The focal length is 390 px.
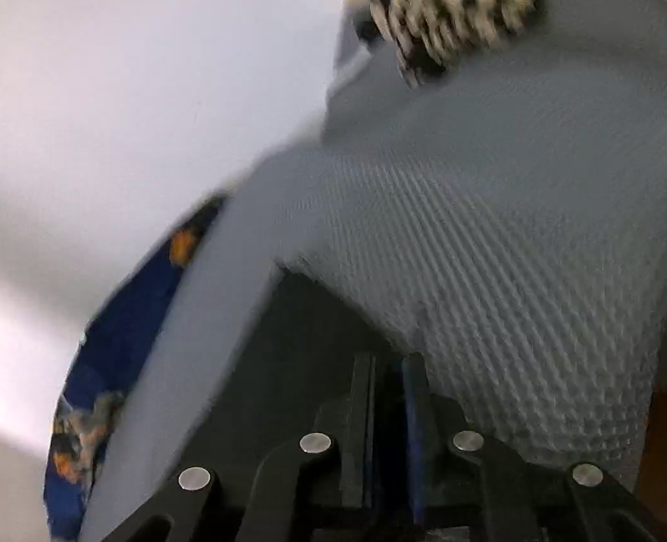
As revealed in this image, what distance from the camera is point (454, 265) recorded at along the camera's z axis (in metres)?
0.17

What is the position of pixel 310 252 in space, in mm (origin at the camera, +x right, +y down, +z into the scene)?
(-17, -13, 285)

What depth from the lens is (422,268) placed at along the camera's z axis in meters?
0.18

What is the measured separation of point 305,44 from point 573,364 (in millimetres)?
696

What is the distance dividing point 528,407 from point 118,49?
0.72 m

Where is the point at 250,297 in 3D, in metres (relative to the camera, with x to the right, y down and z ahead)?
(-0.074, 0.024, 0.343)

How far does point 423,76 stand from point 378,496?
0.47 metres

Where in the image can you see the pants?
(283, 355)

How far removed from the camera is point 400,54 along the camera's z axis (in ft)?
1.46

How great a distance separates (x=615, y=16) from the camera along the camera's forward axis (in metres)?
0.23

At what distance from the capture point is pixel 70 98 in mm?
509

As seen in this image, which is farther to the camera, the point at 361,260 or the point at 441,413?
the point at 361,260

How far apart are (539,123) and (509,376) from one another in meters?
0.21

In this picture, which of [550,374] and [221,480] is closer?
[221,480]

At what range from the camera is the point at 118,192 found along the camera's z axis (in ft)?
1.96

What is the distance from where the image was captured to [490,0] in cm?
28.1

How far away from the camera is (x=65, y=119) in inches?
20.37
